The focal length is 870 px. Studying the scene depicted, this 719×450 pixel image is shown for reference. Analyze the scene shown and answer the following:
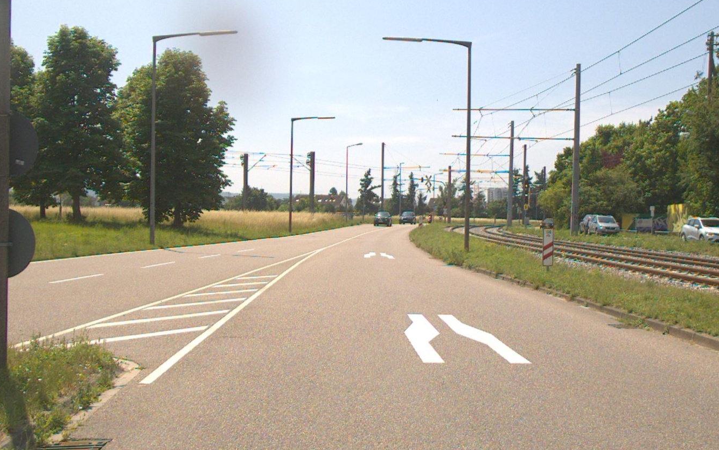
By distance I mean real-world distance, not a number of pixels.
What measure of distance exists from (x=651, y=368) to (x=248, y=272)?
53.0ft

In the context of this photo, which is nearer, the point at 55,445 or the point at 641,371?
the point at 55,445

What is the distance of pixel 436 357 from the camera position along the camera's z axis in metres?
10.2

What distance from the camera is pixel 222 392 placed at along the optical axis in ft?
25.9

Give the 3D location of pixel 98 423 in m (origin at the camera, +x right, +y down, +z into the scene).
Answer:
(-1.99, 1.44, 6.69)

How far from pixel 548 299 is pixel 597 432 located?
11.5 m

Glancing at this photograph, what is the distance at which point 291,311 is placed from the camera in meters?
14.9

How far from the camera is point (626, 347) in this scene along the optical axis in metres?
11.0

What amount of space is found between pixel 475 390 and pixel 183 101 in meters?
47.5

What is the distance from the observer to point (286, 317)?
13.9 metres

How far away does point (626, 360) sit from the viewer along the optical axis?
392 inches

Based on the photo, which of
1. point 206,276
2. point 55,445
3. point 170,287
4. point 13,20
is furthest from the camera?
point 206,276

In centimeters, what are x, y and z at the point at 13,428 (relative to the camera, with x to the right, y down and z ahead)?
(-239, 134, 608)

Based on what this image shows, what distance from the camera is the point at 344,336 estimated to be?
1172 centimetres

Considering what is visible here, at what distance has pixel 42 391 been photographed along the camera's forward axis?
7.02 m

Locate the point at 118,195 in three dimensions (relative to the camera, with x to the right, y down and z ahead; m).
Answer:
(-13.95, -1.64, 50.67)

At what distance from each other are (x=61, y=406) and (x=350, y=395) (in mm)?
2461

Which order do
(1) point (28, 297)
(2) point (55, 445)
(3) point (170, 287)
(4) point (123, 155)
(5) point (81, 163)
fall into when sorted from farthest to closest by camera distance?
1. (4) point (123, 155)
2. (5) point (81, 163)
3. (3) point (170, 287)
4. (1) point (28, 297)
5. (2) point (55, 445)

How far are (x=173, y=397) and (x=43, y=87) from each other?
147 ft

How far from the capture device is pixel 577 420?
22.8 feet

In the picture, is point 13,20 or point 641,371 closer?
point 13,20

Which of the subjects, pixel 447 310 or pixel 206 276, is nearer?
pixel 447 310

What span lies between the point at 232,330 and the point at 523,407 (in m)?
5.82
